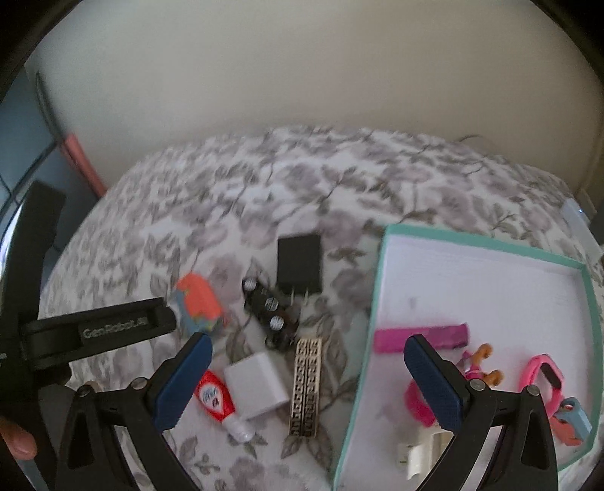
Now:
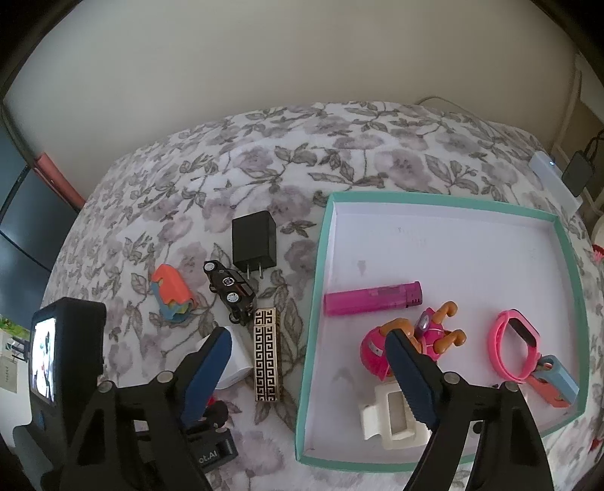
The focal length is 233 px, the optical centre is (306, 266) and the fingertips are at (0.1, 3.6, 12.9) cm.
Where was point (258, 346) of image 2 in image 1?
[299, 378]
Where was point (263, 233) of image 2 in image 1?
[314, 257]
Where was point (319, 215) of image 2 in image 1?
[370, 245]
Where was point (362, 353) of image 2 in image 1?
[409, 393]
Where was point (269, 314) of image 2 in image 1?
[314, 345]
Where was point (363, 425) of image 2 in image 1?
[408, 465]
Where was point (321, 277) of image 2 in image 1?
[375, 312]
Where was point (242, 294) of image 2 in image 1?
[286, 321]
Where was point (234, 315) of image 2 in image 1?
[273, 340]
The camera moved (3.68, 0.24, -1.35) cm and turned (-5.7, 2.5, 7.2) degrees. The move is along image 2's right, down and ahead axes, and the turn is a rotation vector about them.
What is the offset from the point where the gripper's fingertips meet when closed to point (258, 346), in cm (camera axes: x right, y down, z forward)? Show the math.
Same point in image 1: (299, 378)
Lens distortion: too large to triangulate
Estimated depth ≈ 18.3 cm
Right of the camera ≈ -3.9 cm
Down from the camera ≈ 6.7 cm
From the fingertips = (right, down, depth) - fingertips = (-3.9, 6.7, 18.3) - (0.1, 3.6, 12.9) = (-4.0, 3.1, 5.4) cm
Is that point where the fingertips would close? no
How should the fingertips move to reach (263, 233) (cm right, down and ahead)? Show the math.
Same point in image 1: (314, 257)
Lens distortion: small
Corrected for the turn = (314, 257) rotated by (5.7, -2.5, -7.2) degrees = (301, 233)
Disparity in x = 301 - 263 = 38 px
Pixels from centre = 301 - 306 = -5 px
Depth = (focal length · move right - pixels from centre · move ahead) / disparity = (233 · 3.68 - (-5) · (-1.35)) / 38 = (857.44 - 6.75) / 38 = 850.69 / 38 = 22.4 cm
Right of the camera = (x - centre x) · depth / focal length = (263 - 306) · 22.4 / 233 = -4.1 cm
Down from the camera = (y - centre y) · depth / focal length = (233 - 266) · 22.4 / 233 = -3.2 cm
From the fingertips = (right, down, depth) - fingertips = (-4.1, -3.2, 22.4) - (0.1, 3.6, 12.9) = (-4.2, -6.8, 9.5) cm
Is that point where the fingertips would close? no
